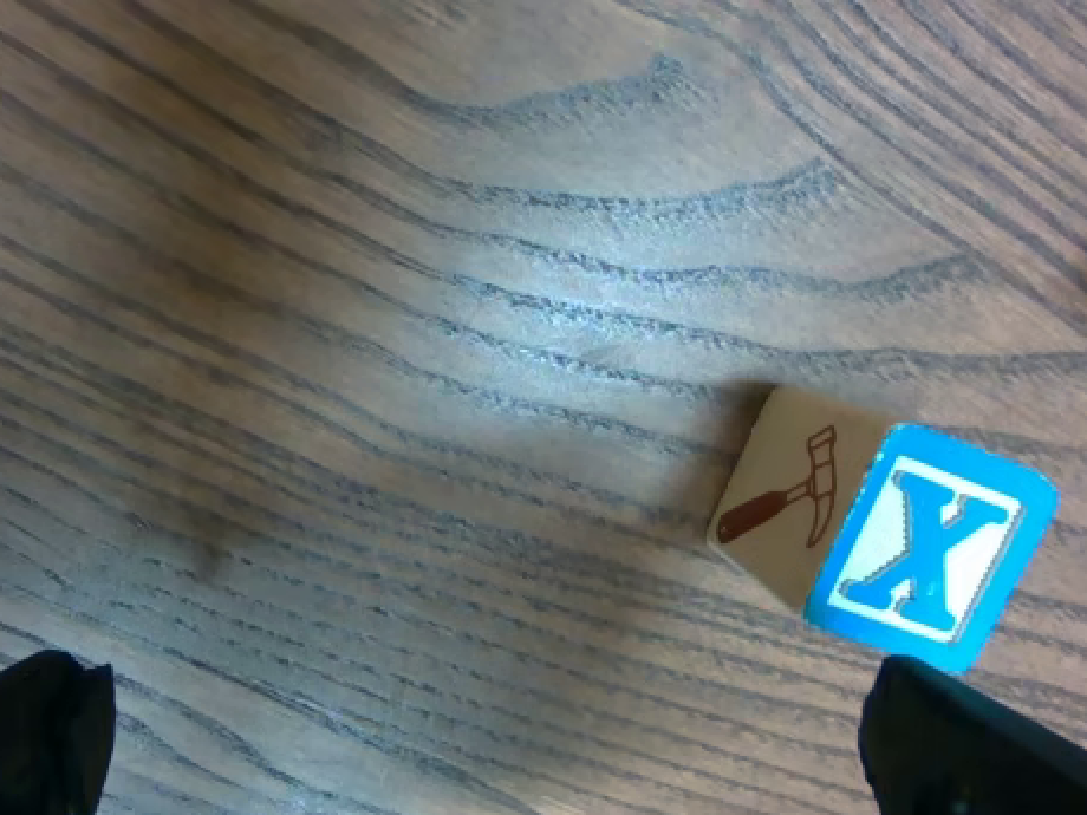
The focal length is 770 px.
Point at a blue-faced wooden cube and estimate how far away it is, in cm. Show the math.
Location: (877, 518)
Edges: (839, 631), (918, 426)
Span in the image = sqrt((918 - 839)**2 + (631 - 426)**2) = 220 px
Real span ~ 3.0 cm
Distance = focal length * real span / span in the image = 770 * 3.0 / 220 = 10.5 cm
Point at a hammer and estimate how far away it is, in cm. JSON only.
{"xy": [747, 516], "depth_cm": 12.5}
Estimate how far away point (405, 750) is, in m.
0.136
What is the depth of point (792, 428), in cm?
12.1
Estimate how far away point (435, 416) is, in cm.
12.5
